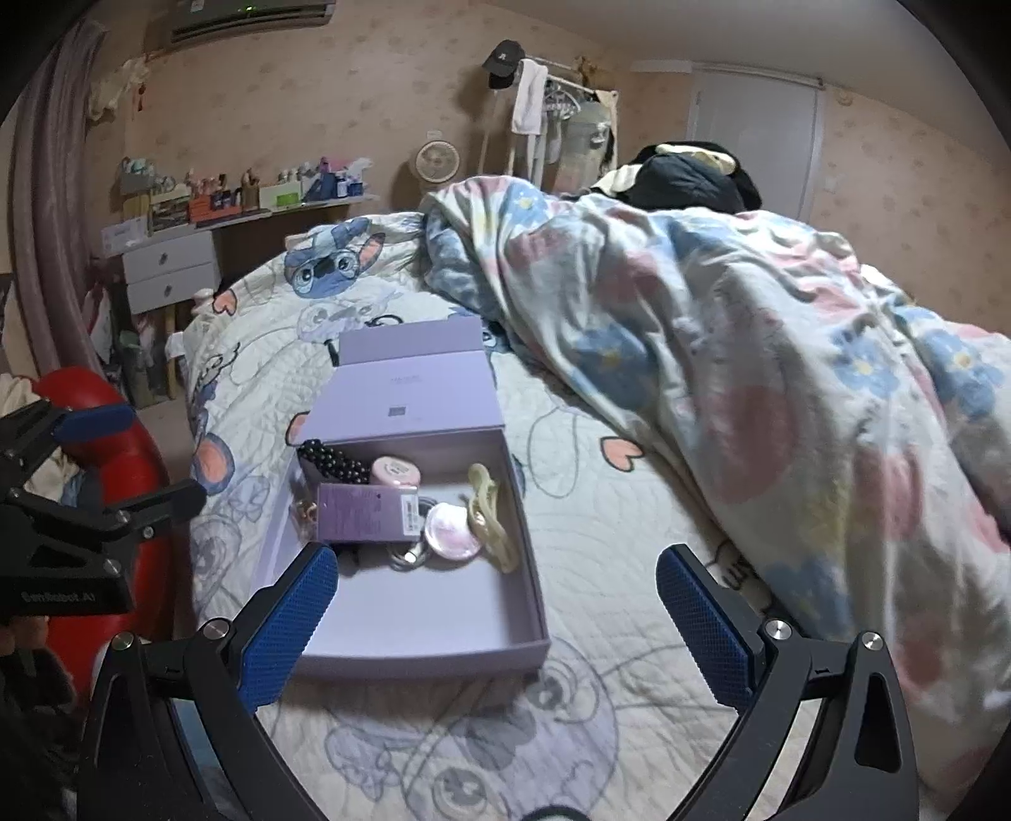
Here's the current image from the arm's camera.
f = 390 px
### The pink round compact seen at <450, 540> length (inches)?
~2.2 inches

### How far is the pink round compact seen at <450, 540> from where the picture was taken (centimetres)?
~32.8 centimetres

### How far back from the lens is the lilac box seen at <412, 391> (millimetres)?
~453 millimetres

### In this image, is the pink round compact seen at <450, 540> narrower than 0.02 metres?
nope

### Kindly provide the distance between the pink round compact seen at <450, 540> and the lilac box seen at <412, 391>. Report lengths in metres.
~0.198 metres

